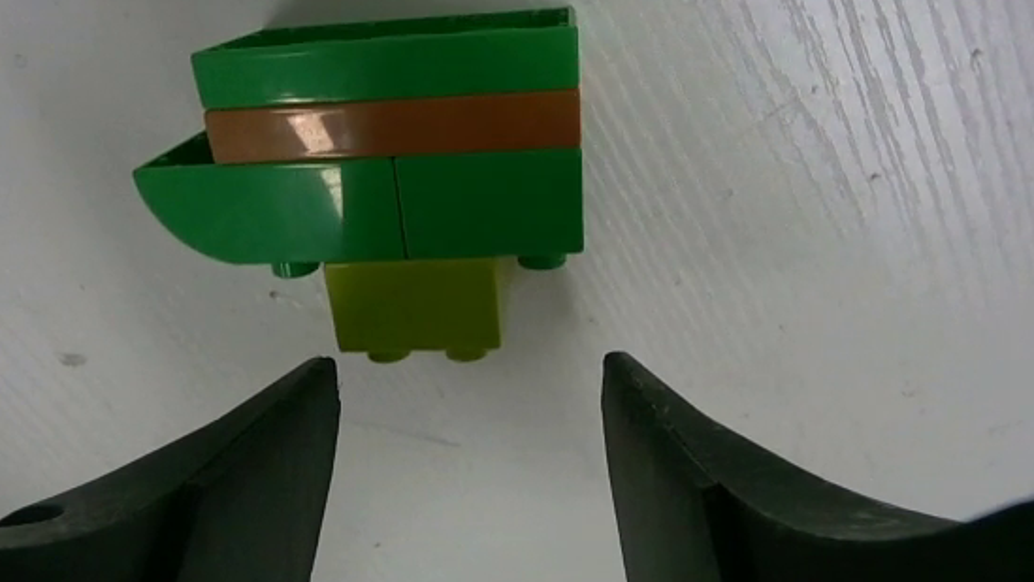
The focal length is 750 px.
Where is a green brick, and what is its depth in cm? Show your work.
Position in the image: (473, 204)
Endpoints: (403, 210), (581, 206)
Size in the image = sqrt((581 - 403)**2 + (210 - 206)**2) = 178 px
Real size ~ 3.1 cm
Distance = focal length * real size / size in the image = 750 * 3.1 / 178 = 13.1 cm
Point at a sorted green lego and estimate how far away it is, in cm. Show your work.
Position in the image: (505, 51)
Endpoints: (195, 71), (576, 48)
Size in the image = sqrt((576 - 195)**2 + (71 - 48)**2) = 382 px
Real size ~ 6.2 cm
Distance = focal length * real size / size in the image = 750 * 6.2 / 382 = 12.2 cm
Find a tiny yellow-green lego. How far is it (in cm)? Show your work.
Position in the image: (398, 307)
Endpoints: (333, 312), (502, 309)
Size in the image = sqrt((502 - 333)**2 + (312 - 309)**2) = 169 px
Real size ~ 3.2 cm
Distance = focal length * real size / size in the image = 750 * 3.2 / 169 = 14.2 cm
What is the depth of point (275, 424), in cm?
10.9
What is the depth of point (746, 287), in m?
0.164
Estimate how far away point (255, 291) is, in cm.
17.5
